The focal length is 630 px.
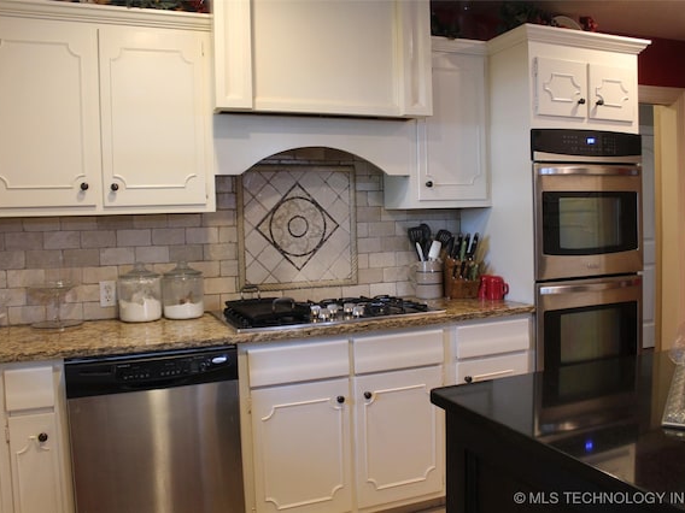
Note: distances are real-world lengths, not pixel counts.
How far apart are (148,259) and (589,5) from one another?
273 cm

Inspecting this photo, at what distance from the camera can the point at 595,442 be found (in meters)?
1.13

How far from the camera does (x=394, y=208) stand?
324 cm

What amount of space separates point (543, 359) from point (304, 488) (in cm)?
126

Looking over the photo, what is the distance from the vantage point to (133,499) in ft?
7.45

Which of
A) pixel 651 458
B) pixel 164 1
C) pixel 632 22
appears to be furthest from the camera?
pixel 632 22

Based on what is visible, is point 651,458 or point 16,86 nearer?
point 651,458

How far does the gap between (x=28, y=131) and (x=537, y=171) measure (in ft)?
7.16

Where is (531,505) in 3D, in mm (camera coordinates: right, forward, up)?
(366, 1212, -483)

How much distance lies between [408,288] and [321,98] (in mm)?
1169

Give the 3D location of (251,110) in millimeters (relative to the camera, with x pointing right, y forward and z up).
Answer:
(-378, 2607, 608)

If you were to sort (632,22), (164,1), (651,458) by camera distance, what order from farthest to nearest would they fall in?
(632,22) > (164,1) > (651,458)

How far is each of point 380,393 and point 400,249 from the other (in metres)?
0.96

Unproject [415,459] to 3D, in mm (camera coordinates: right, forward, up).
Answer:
(319, 2741, -889)

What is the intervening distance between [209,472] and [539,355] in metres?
1.58

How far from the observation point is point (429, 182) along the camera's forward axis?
308 cm

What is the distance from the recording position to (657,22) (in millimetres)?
3763

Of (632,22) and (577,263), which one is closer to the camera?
(577,263)

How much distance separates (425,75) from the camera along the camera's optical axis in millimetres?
2868

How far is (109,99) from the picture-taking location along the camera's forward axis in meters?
2.52

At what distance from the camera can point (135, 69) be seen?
255 centimetres

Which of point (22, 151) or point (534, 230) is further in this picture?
point (534, 230)

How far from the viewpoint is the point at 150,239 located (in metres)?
2.88
